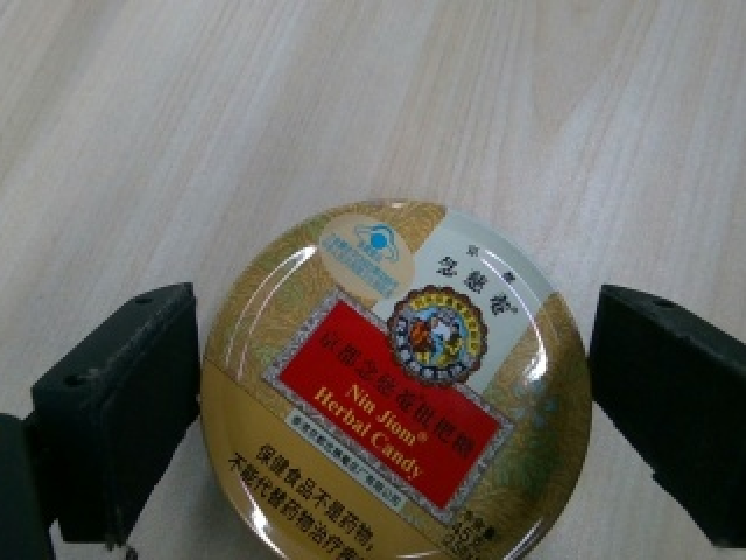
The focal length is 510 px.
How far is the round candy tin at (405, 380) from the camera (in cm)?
9.1
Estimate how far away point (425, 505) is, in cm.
8.6
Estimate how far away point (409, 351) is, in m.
0.092
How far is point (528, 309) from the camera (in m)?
0.094
